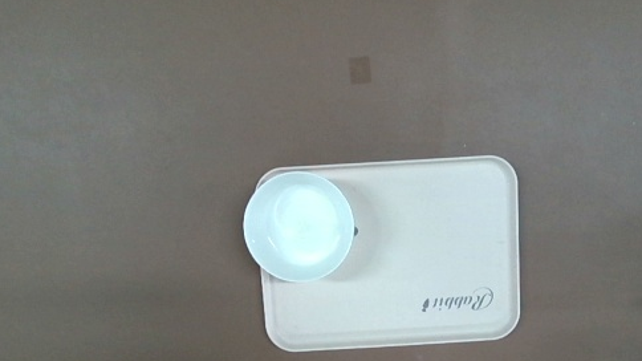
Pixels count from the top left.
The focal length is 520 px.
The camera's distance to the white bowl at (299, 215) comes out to 58.9 centimeters.
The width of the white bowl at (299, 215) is 11.8 centimeters.
